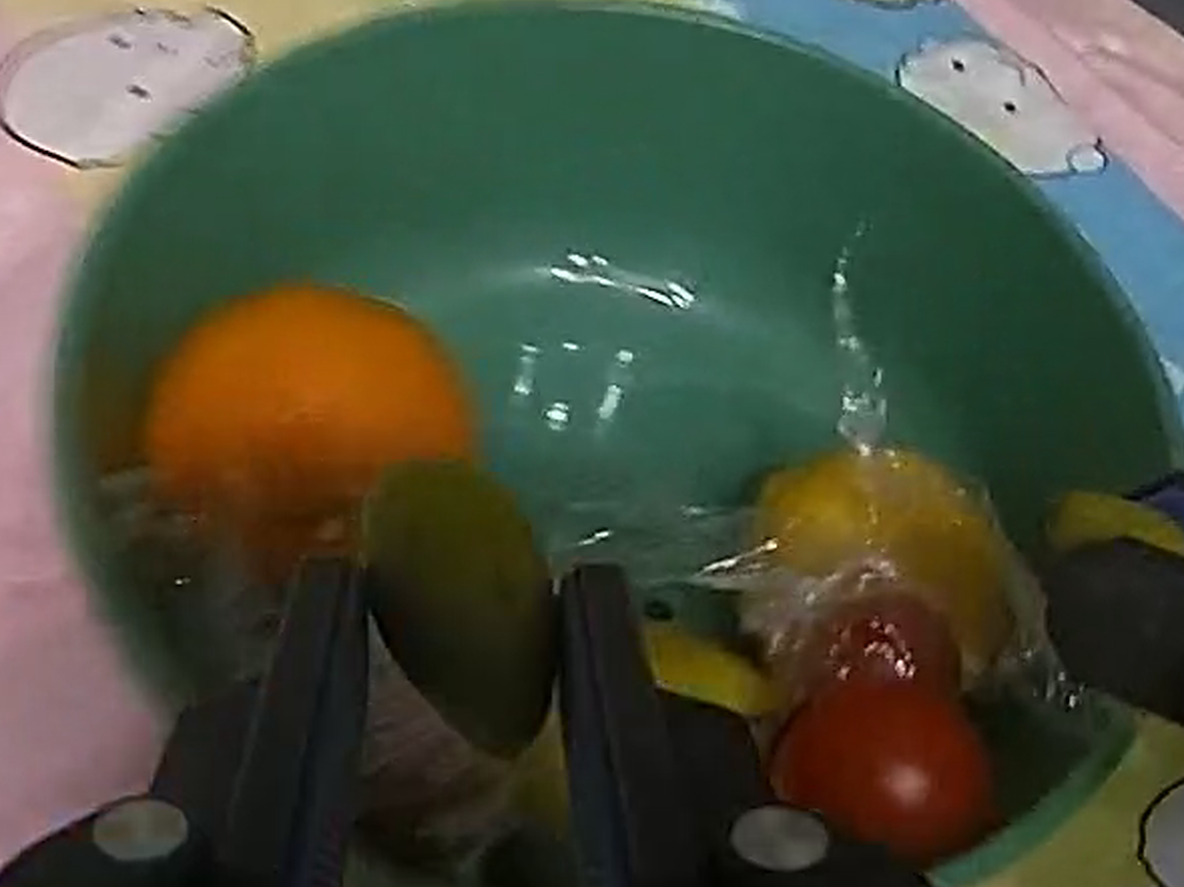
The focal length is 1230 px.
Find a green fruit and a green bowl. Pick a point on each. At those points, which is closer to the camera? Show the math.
Green fruit: pixel (468, 617), depth ≈ 11.5 cm
Green bowl: pixel (635, 185), depth ≈ 30.0 cm
Depths: 11.5 < 30.0
Closer to the camera: green fruit
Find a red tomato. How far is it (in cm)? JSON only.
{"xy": [885, 771], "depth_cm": 16.2}
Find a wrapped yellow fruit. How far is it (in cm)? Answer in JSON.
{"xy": [879, 530], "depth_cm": 21.1}
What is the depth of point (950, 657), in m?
0.191
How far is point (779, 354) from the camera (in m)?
0.305
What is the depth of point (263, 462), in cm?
21.5
